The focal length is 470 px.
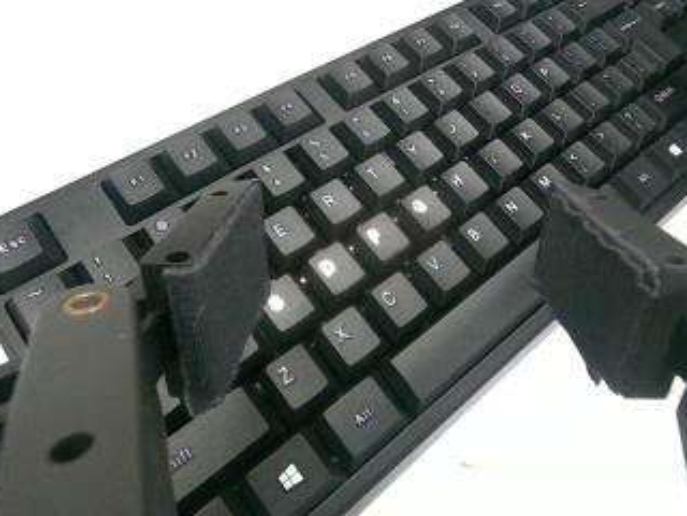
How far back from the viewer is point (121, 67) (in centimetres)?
19.7

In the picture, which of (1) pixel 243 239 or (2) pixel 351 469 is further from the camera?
(2) pixel 351 469

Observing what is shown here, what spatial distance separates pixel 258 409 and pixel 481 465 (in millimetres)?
70

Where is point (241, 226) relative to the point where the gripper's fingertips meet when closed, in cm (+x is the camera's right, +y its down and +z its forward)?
(-3.2, -0.2, -1.1)

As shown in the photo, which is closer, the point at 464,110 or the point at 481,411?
the point at 481,411

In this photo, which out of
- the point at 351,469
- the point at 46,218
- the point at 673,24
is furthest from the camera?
the point at 673,24

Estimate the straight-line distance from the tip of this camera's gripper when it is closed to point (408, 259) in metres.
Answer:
0.04

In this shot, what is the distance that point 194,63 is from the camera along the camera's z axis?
0.20 meters

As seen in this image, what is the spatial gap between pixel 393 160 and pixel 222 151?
0.06 m

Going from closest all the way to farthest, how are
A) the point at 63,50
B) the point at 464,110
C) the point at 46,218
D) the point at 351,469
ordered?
the point at 351,469, the point at 46,218, the point at 464,110, the point at 63,50

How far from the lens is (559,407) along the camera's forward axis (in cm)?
14.9

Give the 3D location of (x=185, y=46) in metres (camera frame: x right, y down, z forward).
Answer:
(-0.068, -0.092, 0.206)

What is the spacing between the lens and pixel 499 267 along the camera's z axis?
0.15 meters

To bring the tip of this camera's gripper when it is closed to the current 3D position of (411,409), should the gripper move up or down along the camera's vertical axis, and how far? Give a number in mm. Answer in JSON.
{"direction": "down", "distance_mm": 47}

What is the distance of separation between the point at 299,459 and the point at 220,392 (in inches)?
1.79

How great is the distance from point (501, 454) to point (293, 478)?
0.07 metres

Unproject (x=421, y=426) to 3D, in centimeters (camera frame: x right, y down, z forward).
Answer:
(2.2, 4.7, 13.0)

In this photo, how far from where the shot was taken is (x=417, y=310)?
0.14 meters

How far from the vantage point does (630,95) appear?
19.2 cm

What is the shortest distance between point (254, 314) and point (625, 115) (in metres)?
0.17

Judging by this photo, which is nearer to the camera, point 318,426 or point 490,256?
point 318,426

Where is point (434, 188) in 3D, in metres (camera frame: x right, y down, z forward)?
(0.032, -0.025, 0.163)

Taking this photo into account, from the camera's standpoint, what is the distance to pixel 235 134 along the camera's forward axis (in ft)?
0.52

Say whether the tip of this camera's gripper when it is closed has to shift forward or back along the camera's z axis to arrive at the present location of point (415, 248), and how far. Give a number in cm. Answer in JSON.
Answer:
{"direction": "forward", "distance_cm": 4.4}

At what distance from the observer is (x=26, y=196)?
166 millimetres

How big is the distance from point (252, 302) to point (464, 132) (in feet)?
0.36

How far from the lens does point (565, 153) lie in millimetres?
171
